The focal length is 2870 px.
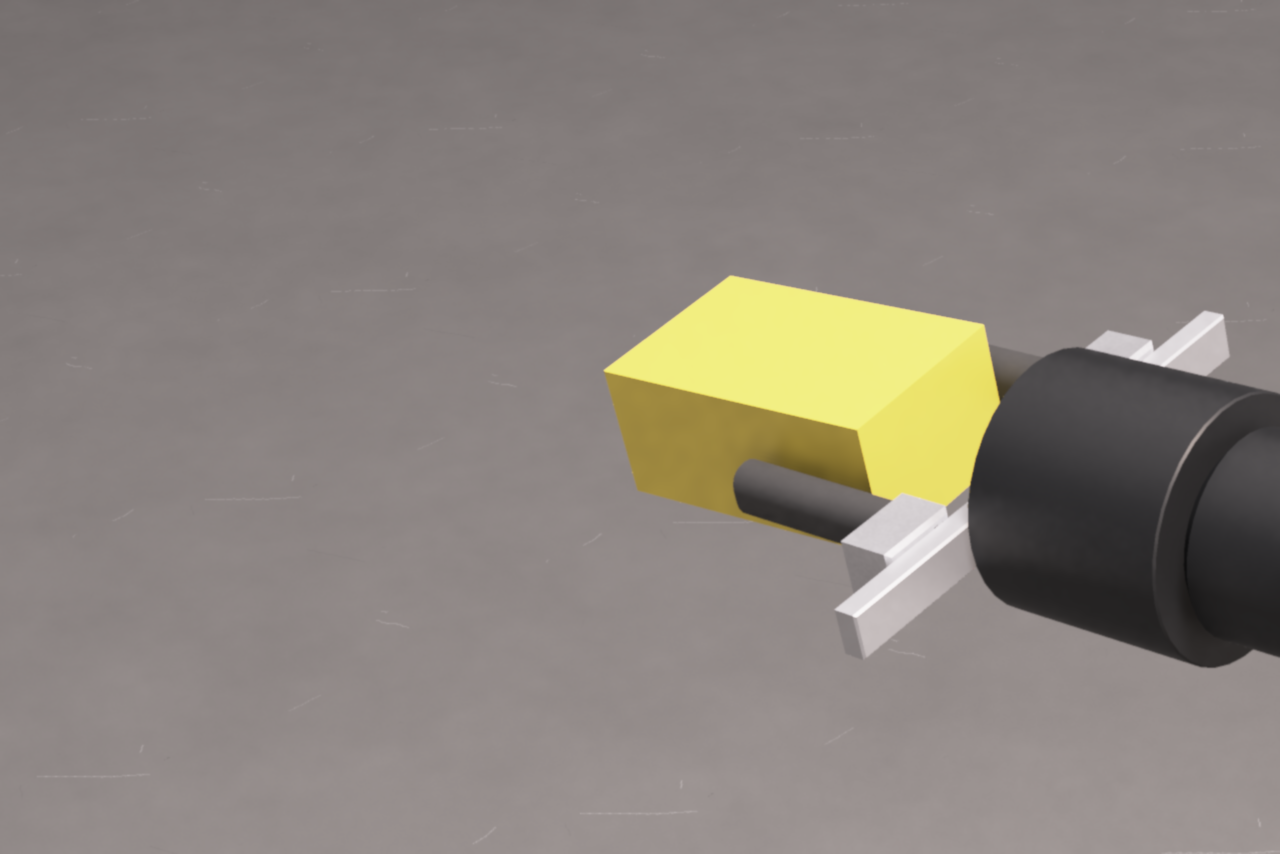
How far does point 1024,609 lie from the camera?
0.612 metres

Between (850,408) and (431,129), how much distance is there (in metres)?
0.936

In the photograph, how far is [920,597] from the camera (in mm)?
596

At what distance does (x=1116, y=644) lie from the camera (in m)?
1.073

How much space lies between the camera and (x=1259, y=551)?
556mm

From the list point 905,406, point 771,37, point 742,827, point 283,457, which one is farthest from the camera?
point 771,37

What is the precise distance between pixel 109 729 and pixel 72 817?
5.4cm

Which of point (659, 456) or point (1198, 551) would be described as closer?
point (1198, 551)

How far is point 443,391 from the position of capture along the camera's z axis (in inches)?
50.23

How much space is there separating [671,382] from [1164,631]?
0.141 m

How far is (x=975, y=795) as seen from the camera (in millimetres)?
994

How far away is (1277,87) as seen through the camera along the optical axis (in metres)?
1.540

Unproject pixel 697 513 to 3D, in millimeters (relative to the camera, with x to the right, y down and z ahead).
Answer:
(23, 35, 1172)

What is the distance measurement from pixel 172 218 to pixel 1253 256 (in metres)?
0.536

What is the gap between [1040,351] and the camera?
128.4 cm

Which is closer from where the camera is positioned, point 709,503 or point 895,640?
point 709,503

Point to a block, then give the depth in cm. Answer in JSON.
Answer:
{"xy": [803, 396], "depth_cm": 64.2}

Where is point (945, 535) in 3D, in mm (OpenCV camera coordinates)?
(64, 23, 600)
